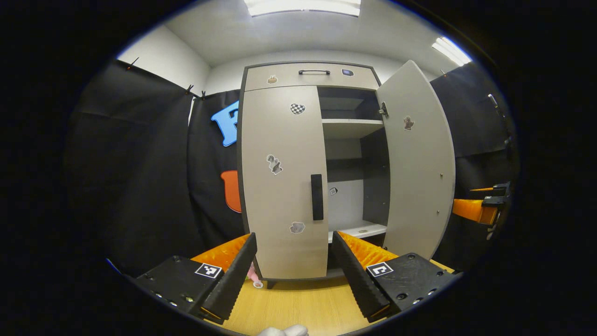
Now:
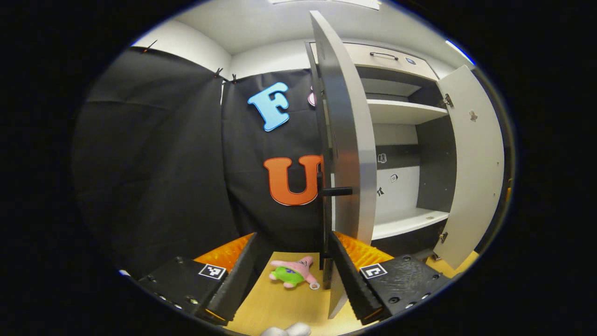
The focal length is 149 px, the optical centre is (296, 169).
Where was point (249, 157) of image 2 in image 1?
[209, 168]
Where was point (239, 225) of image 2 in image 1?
[201, 228]
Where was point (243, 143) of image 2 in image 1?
[205, 157]
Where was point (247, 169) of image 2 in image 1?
[207, 179]
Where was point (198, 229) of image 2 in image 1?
[168, 229]
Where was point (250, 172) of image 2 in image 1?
[209, 182]
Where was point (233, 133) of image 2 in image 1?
[197, 147]
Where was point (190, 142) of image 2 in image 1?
[161, 154]
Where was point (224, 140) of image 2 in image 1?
[190, 152]
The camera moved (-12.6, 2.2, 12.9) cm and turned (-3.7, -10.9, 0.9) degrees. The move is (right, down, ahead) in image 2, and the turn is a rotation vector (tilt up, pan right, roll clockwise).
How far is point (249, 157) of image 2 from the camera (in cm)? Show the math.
In image 1: (209, 168)
Lens distortion: too large to triangulate
Depth: about 77.0 cm
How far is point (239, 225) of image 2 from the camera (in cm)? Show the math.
In image 1: (201, 228)
Lens distortion: too large to triangulate
Depth: about 78.3 cm
